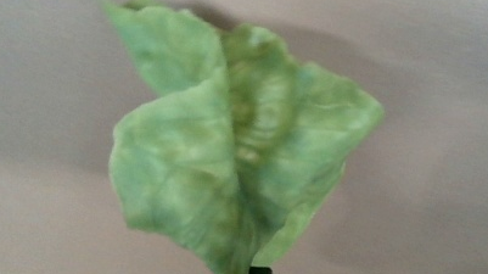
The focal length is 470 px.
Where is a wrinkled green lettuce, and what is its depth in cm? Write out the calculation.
Position in the image: (225, 165)
Edges: (130, 225), (265, 30)
Size in the image = sqrt((265 - 130)**2 + (225 - 30)**2) = 237 px
Physical size ~ 7.5 cm
Distance from the camera = focal length * physical size / size in the image = 470 * 7.5 / 237 = 14.9 cm
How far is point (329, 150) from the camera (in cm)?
14.4
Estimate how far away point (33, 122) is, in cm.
22.8
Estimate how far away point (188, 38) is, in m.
0.155
